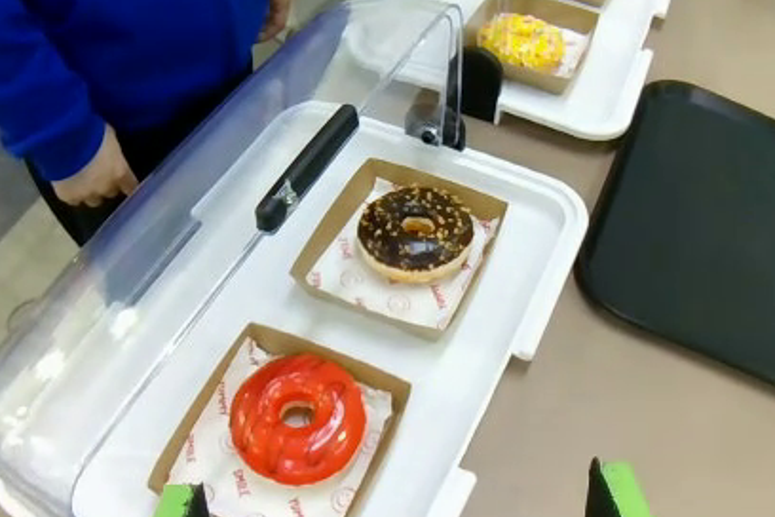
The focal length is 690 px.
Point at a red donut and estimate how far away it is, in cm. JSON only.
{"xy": [297, 457], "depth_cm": 43.0}
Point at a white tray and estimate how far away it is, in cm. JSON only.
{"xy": [597, 109], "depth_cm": 66.6}
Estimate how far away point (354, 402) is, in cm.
45.3
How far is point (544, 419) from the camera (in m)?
0.477
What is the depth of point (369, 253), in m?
0.538
